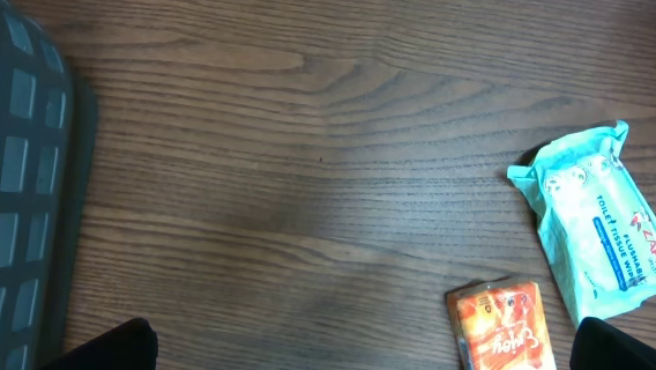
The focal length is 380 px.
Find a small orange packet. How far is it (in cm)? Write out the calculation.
Pixel: (506, 345)
Endpoints: (460, 356), (548, 338)
Span in pixels = √((548 - 460)² + (356 - 338)²) = 90 px
Real span ≈ 5.3 cm
Depth = focal length × real span / span in pixels = 380 × 5.3 / 90 = 22.4 cm
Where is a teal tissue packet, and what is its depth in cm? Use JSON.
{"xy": [603, 224], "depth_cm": 22.6}
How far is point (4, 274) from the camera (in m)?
0.179
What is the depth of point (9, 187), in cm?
17.6
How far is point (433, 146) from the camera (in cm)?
25.4
